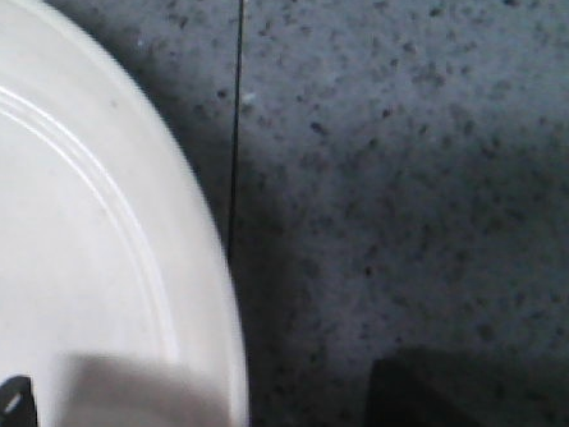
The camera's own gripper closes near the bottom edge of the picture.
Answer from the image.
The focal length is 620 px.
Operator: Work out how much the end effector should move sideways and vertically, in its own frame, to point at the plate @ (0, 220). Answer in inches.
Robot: 1.8 to the left, then 1.1 up
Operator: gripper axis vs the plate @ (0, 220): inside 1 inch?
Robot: nope
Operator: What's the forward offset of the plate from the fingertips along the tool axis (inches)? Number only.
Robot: 1.3
